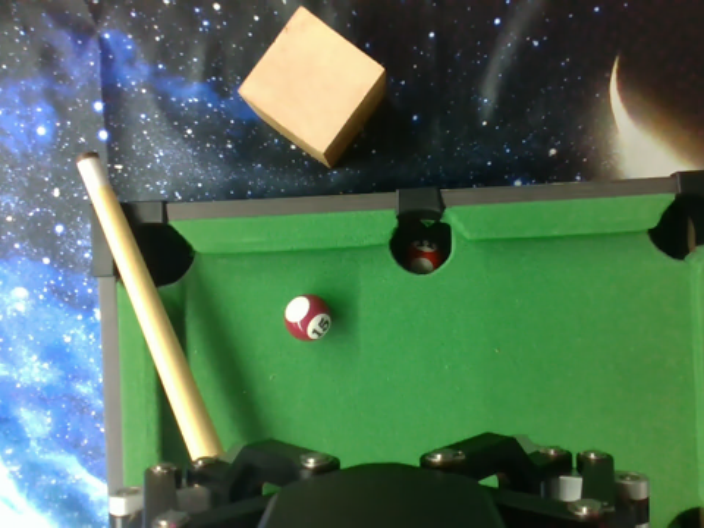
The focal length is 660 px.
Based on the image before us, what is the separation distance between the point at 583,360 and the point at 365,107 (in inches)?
7.30

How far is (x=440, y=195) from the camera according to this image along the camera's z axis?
0.34 meters

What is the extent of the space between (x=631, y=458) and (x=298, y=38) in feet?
0.95

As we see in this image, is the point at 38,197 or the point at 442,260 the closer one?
the point at 442,260

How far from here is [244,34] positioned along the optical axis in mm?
416

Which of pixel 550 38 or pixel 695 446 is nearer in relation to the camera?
pixel 695 446

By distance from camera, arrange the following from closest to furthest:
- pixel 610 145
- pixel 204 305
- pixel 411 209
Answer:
pixel 411 209 < pixel 204 305 < pixel 610 145

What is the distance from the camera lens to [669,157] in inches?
15.93

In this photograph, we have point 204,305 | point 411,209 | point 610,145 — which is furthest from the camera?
point 610,145

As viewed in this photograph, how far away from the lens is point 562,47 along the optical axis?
407 mm

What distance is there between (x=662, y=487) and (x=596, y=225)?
0.489 ft

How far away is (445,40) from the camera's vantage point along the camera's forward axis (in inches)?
16.15

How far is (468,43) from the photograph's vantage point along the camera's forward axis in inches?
16.12

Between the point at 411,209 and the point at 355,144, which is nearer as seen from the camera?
the point at 411,209

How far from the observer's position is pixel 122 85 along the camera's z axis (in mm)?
420

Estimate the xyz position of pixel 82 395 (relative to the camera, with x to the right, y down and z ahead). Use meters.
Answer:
(-0.165, 0.081, 0.421)

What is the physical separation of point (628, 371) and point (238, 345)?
0.21 meters

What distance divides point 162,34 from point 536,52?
0.23 metres

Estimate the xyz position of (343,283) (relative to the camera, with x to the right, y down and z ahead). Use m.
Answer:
(-0.004, 0.011, 0.362)

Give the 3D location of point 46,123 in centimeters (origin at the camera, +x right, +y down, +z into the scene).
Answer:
(-18.8, -8.6, 42.2)

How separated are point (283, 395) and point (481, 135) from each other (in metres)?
0.20

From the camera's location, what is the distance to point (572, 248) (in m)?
0.36

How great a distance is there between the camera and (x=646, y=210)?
340mm
